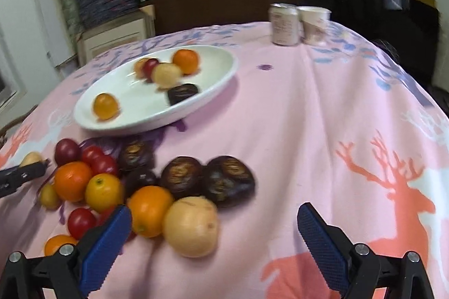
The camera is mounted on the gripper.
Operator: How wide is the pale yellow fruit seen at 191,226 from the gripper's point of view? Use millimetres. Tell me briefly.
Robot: Around 37 millimetres across.
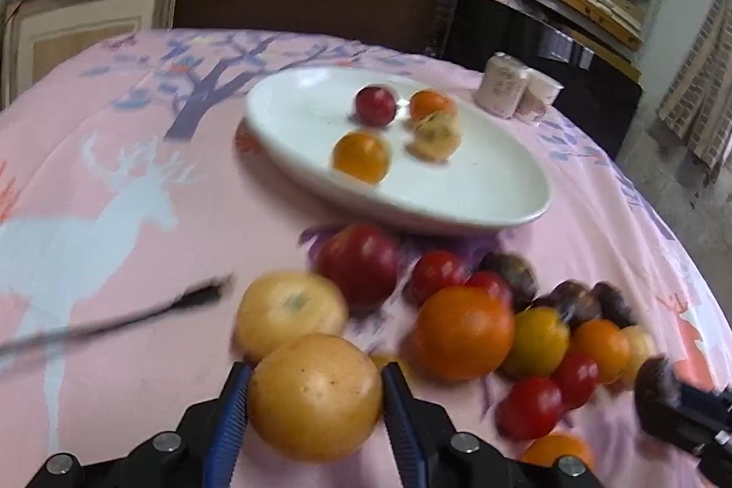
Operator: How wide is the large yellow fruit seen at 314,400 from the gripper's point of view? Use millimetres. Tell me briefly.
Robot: Around 41 millimetres across.
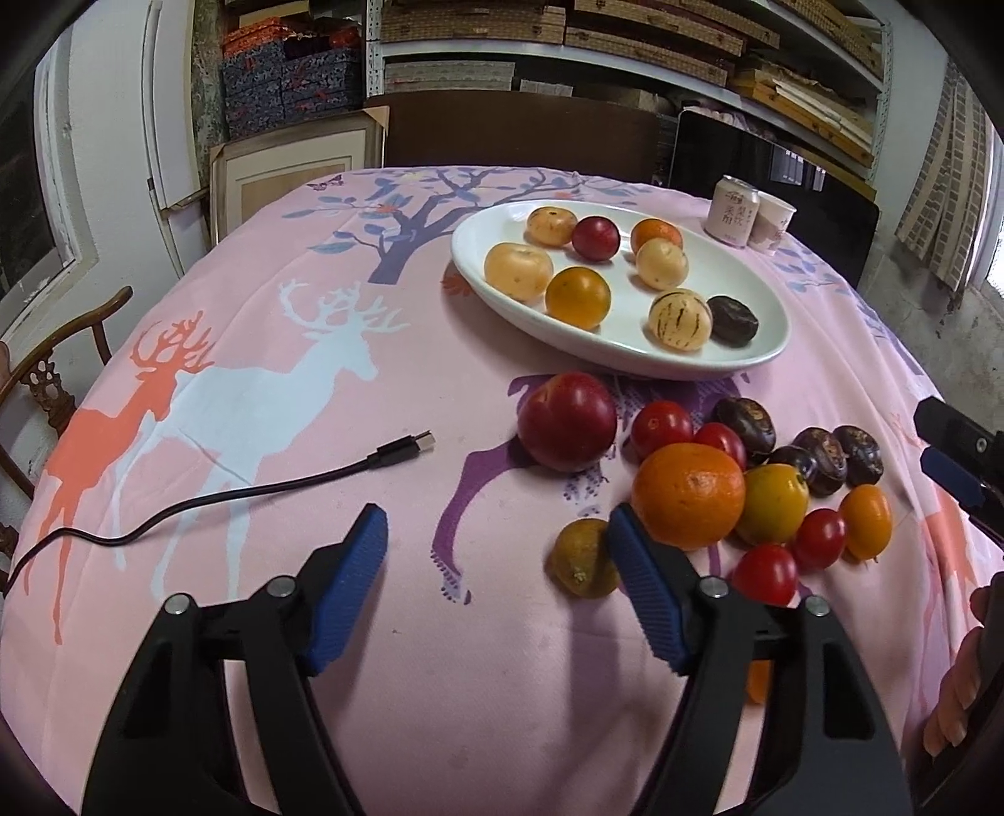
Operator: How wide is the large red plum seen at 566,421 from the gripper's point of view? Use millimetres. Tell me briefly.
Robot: Around 41 millimetres across.
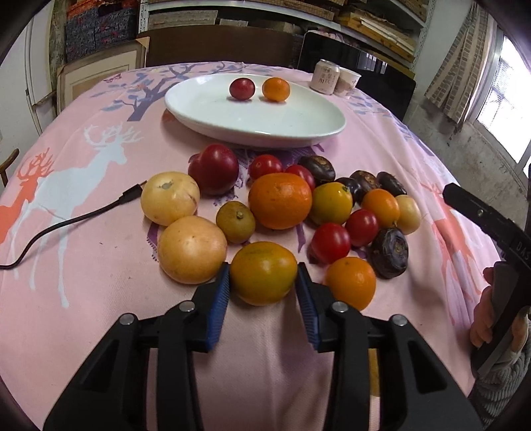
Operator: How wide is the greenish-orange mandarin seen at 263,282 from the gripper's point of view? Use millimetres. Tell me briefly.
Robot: Around 37 millimetres across.
